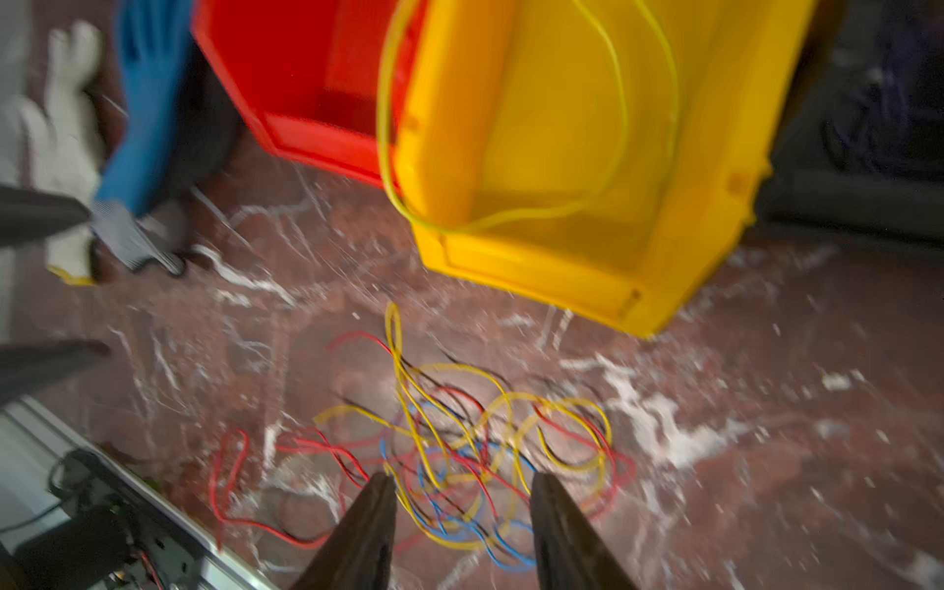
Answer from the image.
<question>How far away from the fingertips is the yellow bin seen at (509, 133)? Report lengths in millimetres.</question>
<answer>173 millimetres</answer>
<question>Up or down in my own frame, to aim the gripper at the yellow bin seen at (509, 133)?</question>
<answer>Up</answer>
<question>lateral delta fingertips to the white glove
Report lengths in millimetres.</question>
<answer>354 millimetres to the left</answer>
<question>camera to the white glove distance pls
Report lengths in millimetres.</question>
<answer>295 millimetres</answer>
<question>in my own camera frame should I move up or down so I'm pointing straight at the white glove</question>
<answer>Up</answer>
